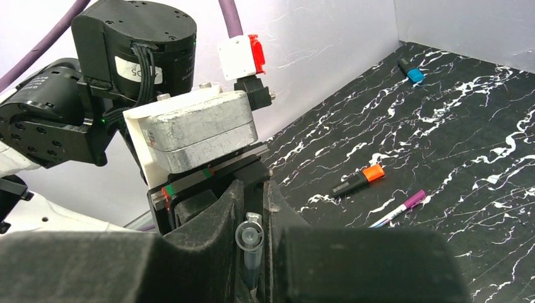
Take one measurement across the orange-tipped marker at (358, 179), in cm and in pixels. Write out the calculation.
True size ≈ 10.6 cm
Opposite edges: (331, 194), (382, 168)
Apparent size = √((382 − 331)² + (194 − 168)²) = 57 px
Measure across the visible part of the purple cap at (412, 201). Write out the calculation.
True size ≈ 4.0 cm
Opposite edges: (406, 207), (424, 192)
Apparent size = √((424 − 406)² + (207 − 192)²) = 23 px
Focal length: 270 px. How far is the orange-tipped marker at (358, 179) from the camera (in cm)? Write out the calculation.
Depth = focal length × true size ÷ apparent size = 270 × 10.6 ÷ 57 = 50.2 cm
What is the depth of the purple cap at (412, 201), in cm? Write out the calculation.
Depth = focal length × true size ÷ apparent size = 270 × 4.0 ÷ 23 = 47.0 cm
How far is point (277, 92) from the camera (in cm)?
72.6
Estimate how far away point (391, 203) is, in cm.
47.4
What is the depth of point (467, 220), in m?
0.409
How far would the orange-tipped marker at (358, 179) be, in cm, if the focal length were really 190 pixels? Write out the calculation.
Depth = focal length × true size ÷ apparent size = 190 × 10.6 ÷ 57 = 35.3 cm
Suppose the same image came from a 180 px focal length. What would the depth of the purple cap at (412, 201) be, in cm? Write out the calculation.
Depth = focal length × true size ÷ apparent size = 180 × 4.0 ÷ 23 = 31.3 cm
